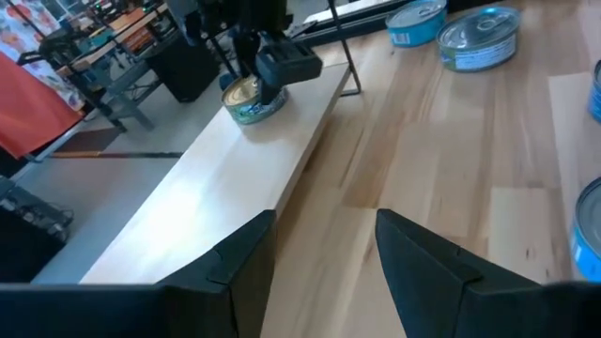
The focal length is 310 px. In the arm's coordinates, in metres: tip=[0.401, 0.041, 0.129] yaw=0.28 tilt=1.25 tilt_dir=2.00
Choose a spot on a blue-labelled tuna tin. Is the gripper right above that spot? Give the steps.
Blue-labelled tuna tin: pixel (585, 248)
Going straight down, the gripper lands: below the picture
Error right in the picture: about 0.111 m
Error up in the picture: about 0.029 m
Picture right, in the arm's axes = (cos(yaw), sin(yaw)) = (cos(0.28), sin(0.28)) = (0.961, 0.276)
Picture up, in the arm's axes = (-sin(yaw), cos(yaw)) = (-0.276, 0.961)
Move = error right * picture right + error up * picture up = 0.111 * (0.961, 0.276) + 0.029 * (-0.276, 0.961) = (0.099, 0.059) m
Target = tip + move = (0.401, 0.041) + (0.099, 0.059) = (0.500, 0.100) m
Distance to move = sqrt(0.099^2 + 0.059^2) = 0.115 m
Lined up (within 0.02 m)? 0.115 >= 0.02, so no
